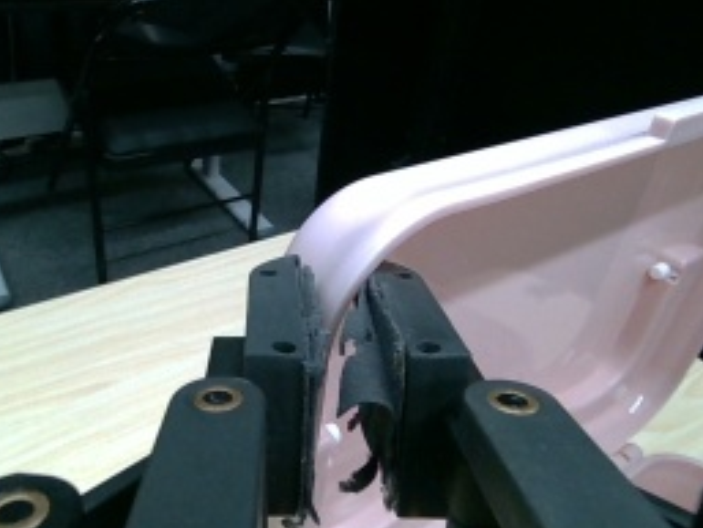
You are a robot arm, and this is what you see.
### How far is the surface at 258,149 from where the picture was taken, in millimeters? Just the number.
1454

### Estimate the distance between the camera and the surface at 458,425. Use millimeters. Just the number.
75

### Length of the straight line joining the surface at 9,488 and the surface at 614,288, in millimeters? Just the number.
235

